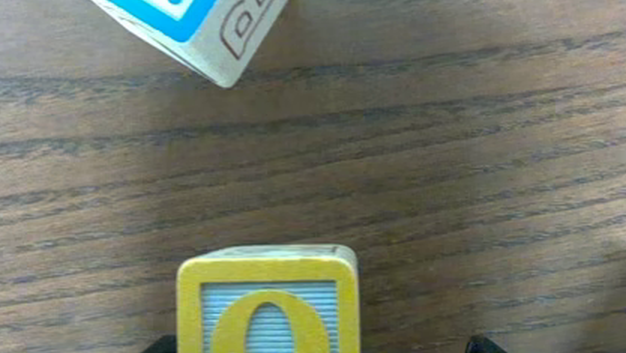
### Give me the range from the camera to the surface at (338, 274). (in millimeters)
78

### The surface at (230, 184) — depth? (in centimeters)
11.2

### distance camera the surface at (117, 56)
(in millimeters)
117

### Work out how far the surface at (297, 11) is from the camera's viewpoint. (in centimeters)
11.4

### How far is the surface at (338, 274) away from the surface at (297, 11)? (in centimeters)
6.5

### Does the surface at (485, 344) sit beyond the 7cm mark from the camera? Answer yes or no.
Yes.

